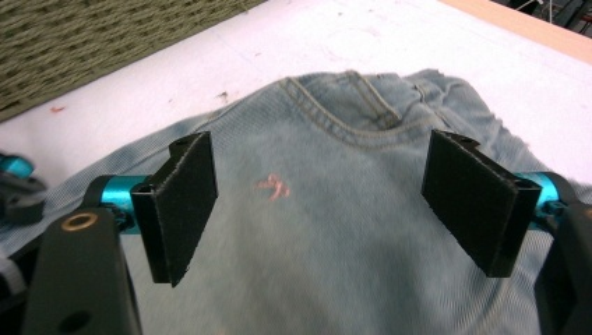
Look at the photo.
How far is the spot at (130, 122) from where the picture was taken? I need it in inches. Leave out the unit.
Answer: 9.3
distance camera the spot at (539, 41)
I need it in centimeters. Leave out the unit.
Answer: 27.1
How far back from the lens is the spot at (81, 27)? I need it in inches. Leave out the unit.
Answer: 9.3
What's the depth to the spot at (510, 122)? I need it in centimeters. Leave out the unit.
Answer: 21.5
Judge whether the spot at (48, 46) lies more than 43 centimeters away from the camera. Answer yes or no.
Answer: No.
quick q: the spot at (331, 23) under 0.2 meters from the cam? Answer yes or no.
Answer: No.
